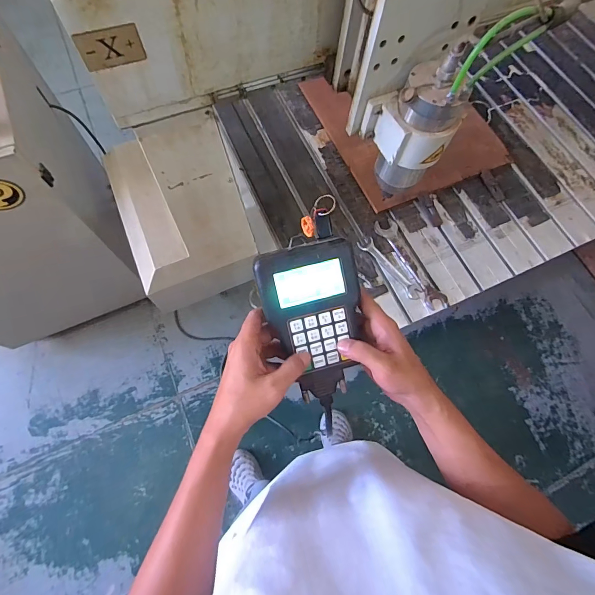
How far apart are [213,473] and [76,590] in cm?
136.8

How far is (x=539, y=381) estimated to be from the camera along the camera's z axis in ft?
5.107

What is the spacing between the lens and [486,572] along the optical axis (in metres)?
0.262

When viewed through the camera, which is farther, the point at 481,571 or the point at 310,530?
the point at 310,530

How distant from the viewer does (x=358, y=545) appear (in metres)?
0.320

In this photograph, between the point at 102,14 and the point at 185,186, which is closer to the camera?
the point at 102,14

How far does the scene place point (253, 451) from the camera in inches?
54.35

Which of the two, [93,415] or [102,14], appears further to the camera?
[93,415]

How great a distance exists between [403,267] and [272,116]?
57.7 centimetres

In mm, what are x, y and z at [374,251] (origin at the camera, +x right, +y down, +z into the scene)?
(191, -117, 876)

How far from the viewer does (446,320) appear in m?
1.600

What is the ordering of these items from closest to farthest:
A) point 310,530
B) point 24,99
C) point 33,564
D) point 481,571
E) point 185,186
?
point 481,571, point 310,530, point 185,186, point 24,99, point 33,564

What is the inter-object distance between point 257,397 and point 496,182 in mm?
917

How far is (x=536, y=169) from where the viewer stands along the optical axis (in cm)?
97.5

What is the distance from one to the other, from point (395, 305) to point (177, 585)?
0.647 meters

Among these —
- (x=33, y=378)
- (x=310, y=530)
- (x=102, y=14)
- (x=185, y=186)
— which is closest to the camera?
(x=310, y=530)

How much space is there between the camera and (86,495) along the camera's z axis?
1348 millimetres

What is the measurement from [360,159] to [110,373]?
1244mm

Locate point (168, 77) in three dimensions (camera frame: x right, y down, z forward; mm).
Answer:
(-201, -343, 531)

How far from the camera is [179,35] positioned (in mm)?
482

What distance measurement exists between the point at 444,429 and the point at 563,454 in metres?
1.480

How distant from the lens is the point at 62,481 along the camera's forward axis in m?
1.356

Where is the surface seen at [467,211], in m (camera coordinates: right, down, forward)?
(0.447, -0.229, 0.924)
